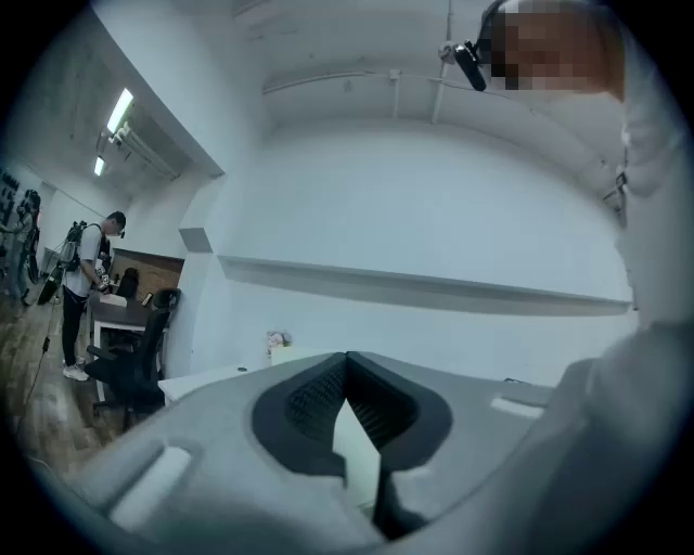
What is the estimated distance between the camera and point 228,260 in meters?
1.181

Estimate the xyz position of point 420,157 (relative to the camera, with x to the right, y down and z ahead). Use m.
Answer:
(0.557, -0.895, 1.020)

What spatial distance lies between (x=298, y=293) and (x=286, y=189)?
0.792 metres

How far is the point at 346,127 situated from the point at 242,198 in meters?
1.184

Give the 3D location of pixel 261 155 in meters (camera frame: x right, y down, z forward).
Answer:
(-0.870, -1.241, 1.353)

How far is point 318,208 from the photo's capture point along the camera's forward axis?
1016 millimetres

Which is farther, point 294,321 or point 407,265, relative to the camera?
point 294,321

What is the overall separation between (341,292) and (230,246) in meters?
0.898

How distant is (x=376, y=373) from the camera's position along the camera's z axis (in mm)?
78

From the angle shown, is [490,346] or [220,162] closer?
[490,346]

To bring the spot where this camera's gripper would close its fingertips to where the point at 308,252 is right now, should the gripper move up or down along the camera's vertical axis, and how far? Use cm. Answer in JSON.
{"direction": "up", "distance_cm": 19.3}

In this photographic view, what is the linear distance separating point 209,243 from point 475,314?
1890mm

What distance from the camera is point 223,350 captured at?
1.037 meters

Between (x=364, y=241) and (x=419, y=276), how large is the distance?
14.02 inches

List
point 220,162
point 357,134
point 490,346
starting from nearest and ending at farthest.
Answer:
point 490,346, point 220,162, point 357,134

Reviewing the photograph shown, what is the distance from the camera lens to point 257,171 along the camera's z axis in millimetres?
1274

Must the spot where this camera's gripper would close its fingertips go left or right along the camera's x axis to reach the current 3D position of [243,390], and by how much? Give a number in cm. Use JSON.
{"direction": "left", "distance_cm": 5.3}

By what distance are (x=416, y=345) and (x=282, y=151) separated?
1961 mm

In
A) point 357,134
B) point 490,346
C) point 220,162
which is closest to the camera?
point 490,346

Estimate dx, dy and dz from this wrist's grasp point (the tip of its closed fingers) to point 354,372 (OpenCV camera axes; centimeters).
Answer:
(-0.3, 0.8, -1.4)

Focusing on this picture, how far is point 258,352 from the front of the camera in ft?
3.261

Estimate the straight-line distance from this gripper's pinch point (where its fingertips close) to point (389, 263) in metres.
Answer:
0.774

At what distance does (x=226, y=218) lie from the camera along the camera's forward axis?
1110 mm

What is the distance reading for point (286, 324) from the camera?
1.018 metres

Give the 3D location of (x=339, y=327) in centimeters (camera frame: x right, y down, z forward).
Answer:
(-3.9, 31.6, 96.2)

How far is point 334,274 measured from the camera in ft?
3.467

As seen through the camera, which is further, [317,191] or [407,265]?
[317,191]
